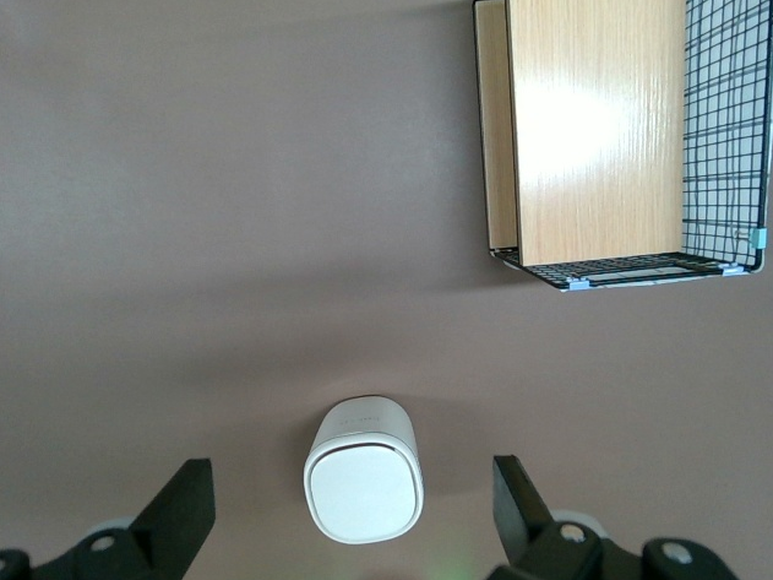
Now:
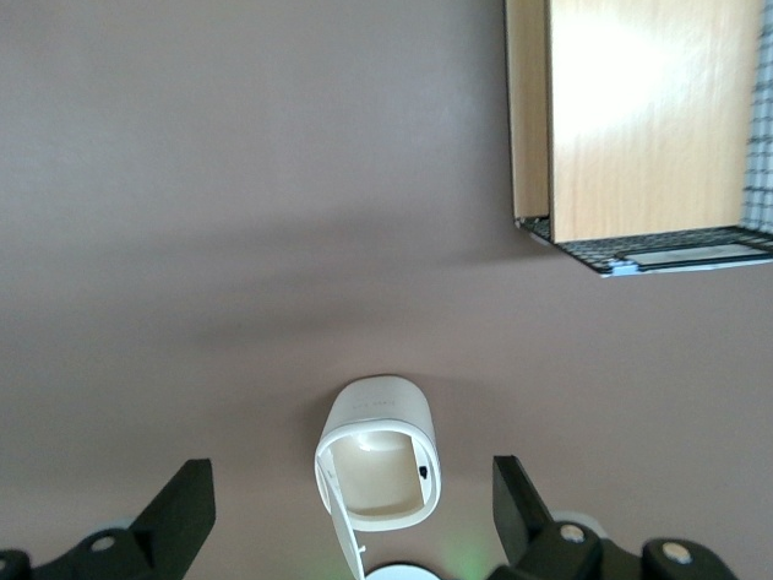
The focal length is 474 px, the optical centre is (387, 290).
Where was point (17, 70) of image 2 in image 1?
[41, 112]
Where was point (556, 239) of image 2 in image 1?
[524, 263]
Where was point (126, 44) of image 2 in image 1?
[142, 91]
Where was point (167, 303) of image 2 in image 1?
[166, 326]
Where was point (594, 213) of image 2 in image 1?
[556, 241]
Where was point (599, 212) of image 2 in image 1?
[560, 240]
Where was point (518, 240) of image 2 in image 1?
[493, 269]
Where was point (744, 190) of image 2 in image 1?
[682, 221]
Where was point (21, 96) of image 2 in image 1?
[42, 134]
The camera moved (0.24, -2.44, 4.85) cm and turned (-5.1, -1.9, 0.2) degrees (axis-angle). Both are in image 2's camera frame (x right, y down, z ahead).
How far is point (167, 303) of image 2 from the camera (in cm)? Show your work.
In image 1: (166, 326)
Lens distortion: small
With the camera's turn undone = (166, 326) rotated by (5.1, 1.9, -0.2) degrees = (185, 284)
Disparity in y = 284 - 303 = -19 px
Pixels from centre = 284 - 290 = -6 px
Depth = (focal length * move down - pixels from centre * move ahead) / disparity = (474 * (-2.44) - (-6) * 4.85) / (-19) = (-1156.56 - (-29.1)) / (-19) = -1127.46 / (-19) = 59.3 cm
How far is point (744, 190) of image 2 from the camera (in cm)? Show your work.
In image 1: (682, 221)
Lens distortion: small
With the camera's turn undone = (682, 221) rotated by (5.1, 1.9, -0.2) degrees = (709, 174)
Disparity in x = 709 - 744 = -35 px
Pixels from centre = 709 - 387 = 322 px
Depth = (focal length * move right - pixels from centre * move ahead) / disparity = (474 * 0.24 - 322 * 4.85) / (-35) = (113.76 - 1561.7) / (-35) = -1447.94 / (-35) = 41.4 cm
